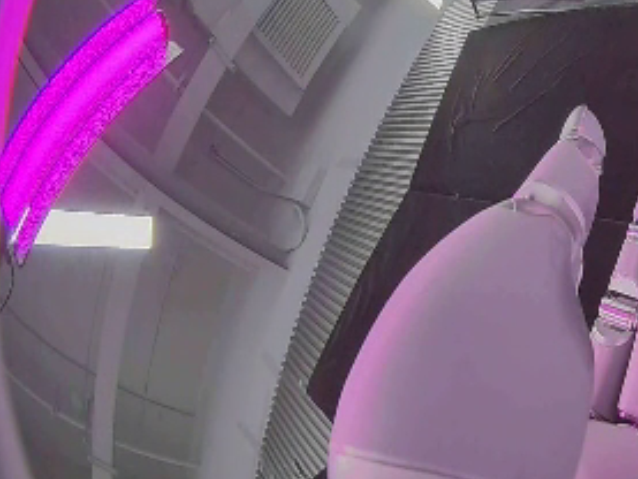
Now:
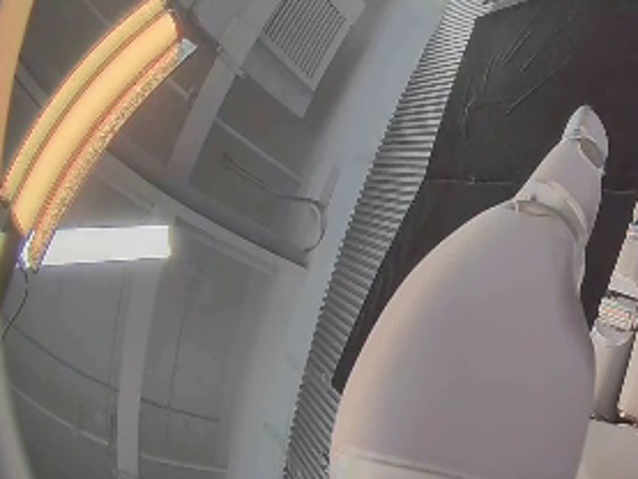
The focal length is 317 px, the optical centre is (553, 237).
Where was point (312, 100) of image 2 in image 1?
[301, 99]
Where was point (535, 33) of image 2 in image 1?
[526, 52]
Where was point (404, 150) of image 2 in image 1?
[390, 159]
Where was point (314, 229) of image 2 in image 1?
[296, 230]
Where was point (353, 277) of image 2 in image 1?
[333, 284]
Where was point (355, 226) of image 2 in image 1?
[338, 232]
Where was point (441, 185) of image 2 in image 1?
[424, 197]
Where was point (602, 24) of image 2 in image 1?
[592, 48]
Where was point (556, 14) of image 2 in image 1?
[547, 35]
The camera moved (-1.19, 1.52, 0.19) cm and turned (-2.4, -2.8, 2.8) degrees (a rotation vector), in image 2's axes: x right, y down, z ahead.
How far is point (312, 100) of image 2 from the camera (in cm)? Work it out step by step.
Same point in image 1: (301, 99)
Lens distortion: too large to triangulate
Depth by eye ≈ 183.0 cm
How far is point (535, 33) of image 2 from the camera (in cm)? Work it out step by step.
Same point in image 1: (526, 52)
Lens distortion: too large to triangulate
Depth by eye ≈ 122.7 cm
